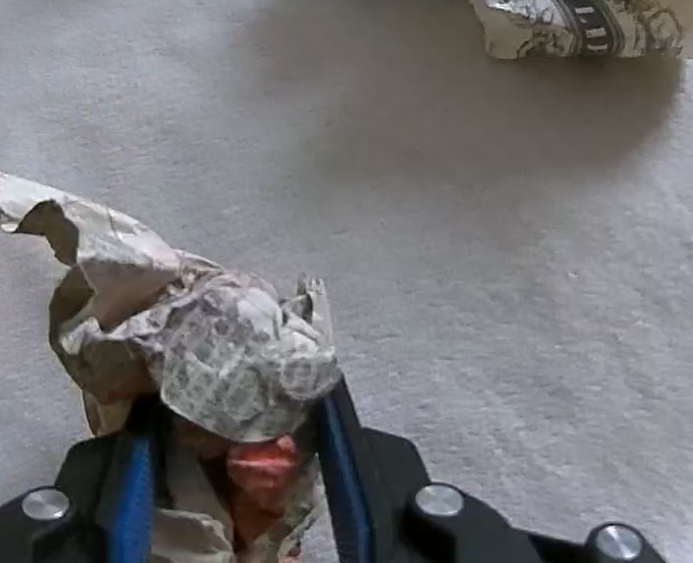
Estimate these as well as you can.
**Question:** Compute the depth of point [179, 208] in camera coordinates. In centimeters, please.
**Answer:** 21 centimeters

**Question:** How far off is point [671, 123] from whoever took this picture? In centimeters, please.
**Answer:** 18 centimeters

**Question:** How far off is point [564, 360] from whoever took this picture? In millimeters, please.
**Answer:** 166 millimeters

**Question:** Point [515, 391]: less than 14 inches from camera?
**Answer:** yep

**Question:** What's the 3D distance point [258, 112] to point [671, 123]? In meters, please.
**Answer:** 0.15 meters

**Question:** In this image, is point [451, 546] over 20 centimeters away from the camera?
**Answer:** nope

